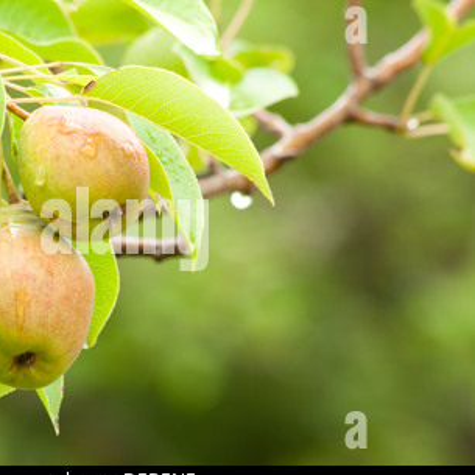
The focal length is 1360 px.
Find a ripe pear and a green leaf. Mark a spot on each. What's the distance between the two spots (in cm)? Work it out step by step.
Ripe pear: pixel (17, 299), depth ≈ 52.8 cm
Green leaf: pixel (184, 116), depth ≈ 57.1 cm
Difference across the image ≈ 10.1 cm
Depth difference = 57.1 - 52.8 = 4.3 cm
Distance = √(difference across the image² + depth difference²) = √(10.1² + 4.3²) = 11.0 cm
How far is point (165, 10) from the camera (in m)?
0.585
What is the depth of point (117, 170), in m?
0.532
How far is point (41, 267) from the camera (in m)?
0.535
